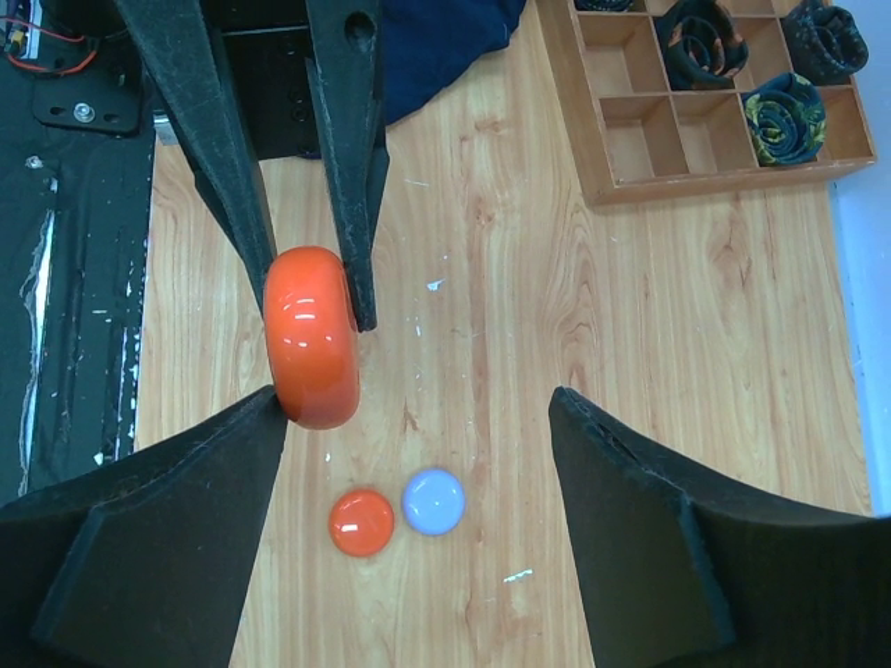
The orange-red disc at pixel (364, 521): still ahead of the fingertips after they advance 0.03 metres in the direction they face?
yes
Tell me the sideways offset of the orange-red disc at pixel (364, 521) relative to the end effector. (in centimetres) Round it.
5 centimetres left
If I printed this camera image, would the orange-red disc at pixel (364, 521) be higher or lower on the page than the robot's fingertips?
lower
